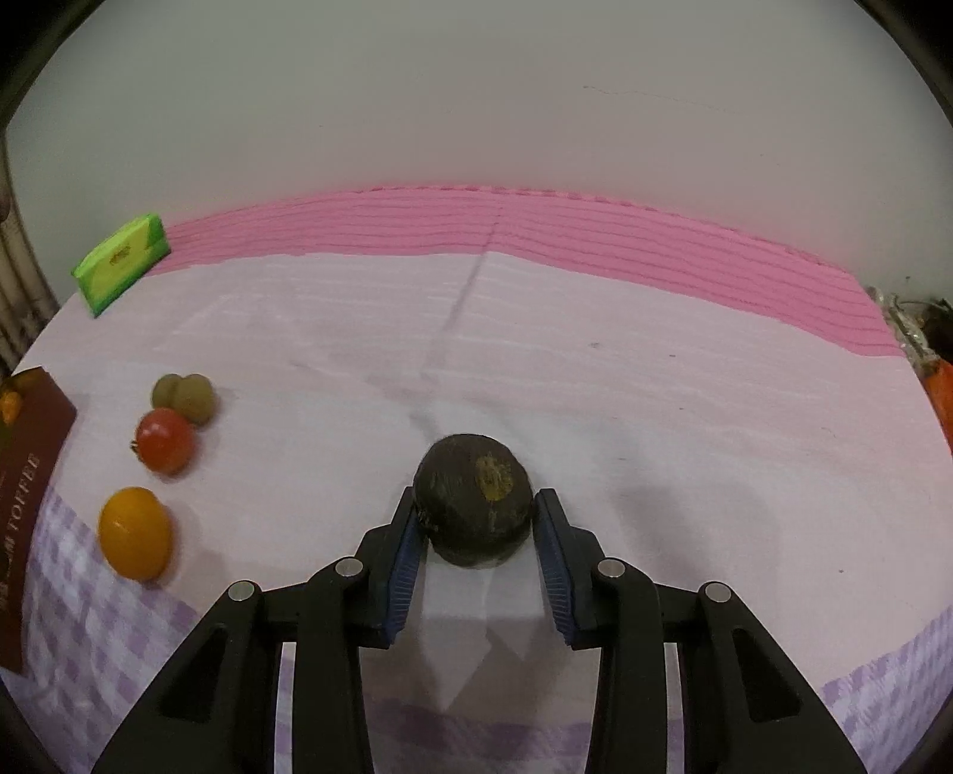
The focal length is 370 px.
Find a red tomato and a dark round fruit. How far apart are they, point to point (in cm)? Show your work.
Red tomato: at (165, 439), depth ≈ 11.8 cm
Dark round fruit: at (473, 500), depth ≈ 10.0 cm
Gap in the image plane ≈ 13.7 cm
Depth gap = 11.8 - 10.0 = 1.8 cm
Total distance = √(gap in the image plane² + depth gap²) = √(13.7² + 1.8²) = 13.8 cm
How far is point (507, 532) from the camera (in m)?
0.10
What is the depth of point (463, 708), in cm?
8.2
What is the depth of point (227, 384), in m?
0.17
